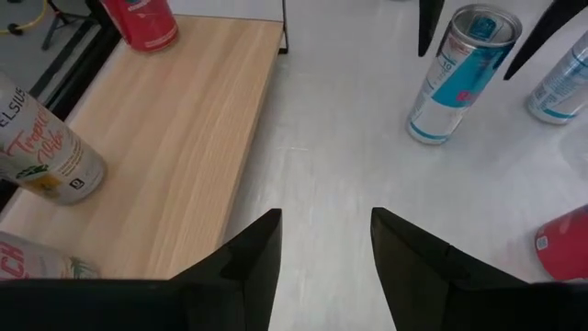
When the blue-and-silver can located at (558, 97) and the tall can located at (484, 28) are compared by distance to the fingertips, the closer is the tall can.
From the hand's current position, the red can located at (143, 18) is to the left.
Judging by eye, the red can located at (143, 18) is 32 cm from the camera.
Looking through the wrist camera, the vertical separation between the gripper's forward line and the red can located at (143, 18) is 10 cm up.
